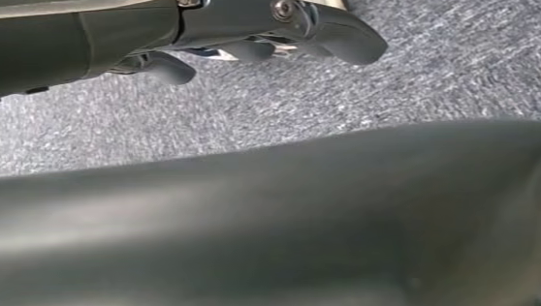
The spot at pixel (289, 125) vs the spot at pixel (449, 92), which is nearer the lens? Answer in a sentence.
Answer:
I'd say the spot at pixel (449, 92).
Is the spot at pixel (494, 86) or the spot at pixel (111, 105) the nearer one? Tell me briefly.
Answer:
Looks like the spot at pixel (494, 86).
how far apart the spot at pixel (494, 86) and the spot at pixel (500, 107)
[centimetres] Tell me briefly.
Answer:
Estimated: 2.5 centimetres.
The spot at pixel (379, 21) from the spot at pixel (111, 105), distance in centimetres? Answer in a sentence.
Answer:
That's roughly 47.4 centimetres.
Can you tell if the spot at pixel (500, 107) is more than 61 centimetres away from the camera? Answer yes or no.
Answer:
no
